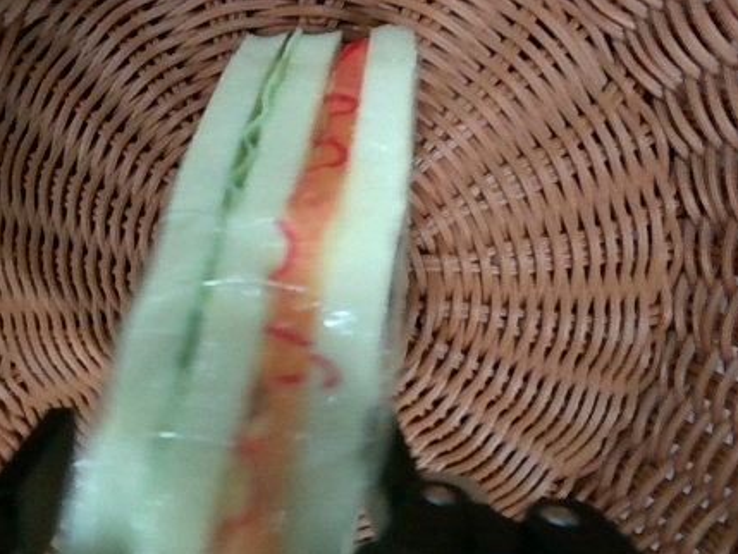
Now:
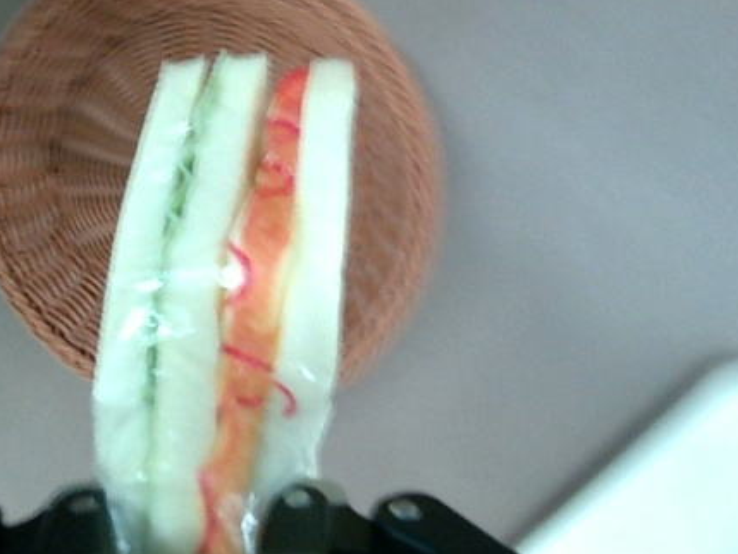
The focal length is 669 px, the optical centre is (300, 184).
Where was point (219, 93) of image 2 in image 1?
moved
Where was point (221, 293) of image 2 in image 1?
moved
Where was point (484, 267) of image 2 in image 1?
out of view
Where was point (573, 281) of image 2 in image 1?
out of view
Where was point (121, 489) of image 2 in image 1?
on the gripper
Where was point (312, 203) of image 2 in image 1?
moved
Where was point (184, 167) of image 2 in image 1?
moved
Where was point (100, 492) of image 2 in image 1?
on the gripper
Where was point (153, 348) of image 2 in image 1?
moved
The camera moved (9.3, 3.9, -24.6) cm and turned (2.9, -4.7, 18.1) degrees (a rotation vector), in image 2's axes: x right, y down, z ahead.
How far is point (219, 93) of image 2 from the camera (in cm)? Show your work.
Match in image 1: it moved, so can't triangulate
Depth: about 15.2 cm
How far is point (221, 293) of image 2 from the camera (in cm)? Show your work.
Match in image 1: it moved, so can't triangulate
Depth: about 12.4 cm
